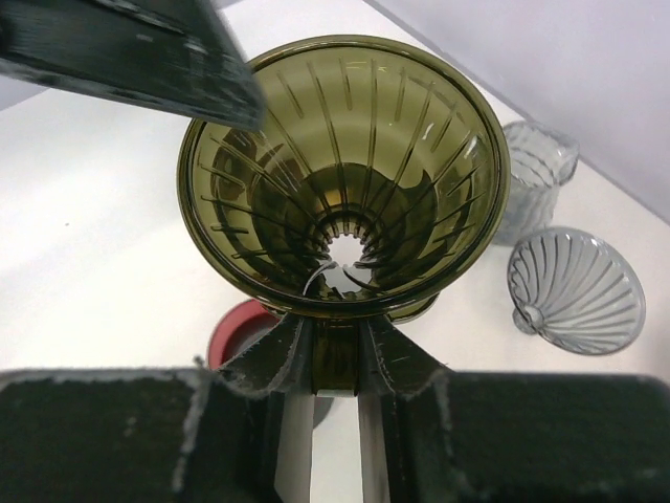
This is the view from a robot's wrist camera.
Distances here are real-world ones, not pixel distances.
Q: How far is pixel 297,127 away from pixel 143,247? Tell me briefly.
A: Pixel 297,127 and pixel 143,247 are 0.305 m apart.
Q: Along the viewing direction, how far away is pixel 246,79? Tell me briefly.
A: The camera's distance to pixel 246,79 comes out to 0.132 m.
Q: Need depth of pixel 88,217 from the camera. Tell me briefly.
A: The image puts pixel 88,217 at a depth of 0.420 m.
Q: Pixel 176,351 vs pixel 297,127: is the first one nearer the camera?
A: no
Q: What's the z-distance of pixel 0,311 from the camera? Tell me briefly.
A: The range from the camera to pixel 0,311 is 0.372 m.
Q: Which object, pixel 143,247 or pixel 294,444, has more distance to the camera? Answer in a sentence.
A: Comparing how far pixel 143,247 and pixel 294,444 are from the camera, the farther is pixel 143,247.
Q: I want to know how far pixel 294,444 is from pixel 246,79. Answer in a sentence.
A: Pixel 246,79 lies at a distance from pixel 294,444 of about 0.112 m.
